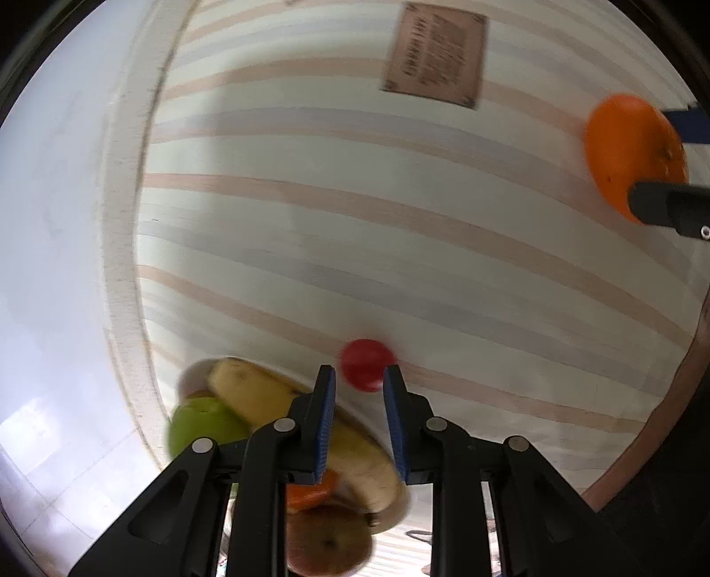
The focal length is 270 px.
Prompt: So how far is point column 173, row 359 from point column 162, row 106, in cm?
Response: 23.8

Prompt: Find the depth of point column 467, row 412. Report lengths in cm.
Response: 15.5

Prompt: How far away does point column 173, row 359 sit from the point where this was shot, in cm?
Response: 22.2

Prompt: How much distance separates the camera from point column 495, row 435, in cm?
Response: 15.6

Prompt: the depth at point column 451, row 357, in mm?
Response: 147

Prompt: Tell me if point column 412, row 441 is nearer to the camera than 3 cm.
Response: no

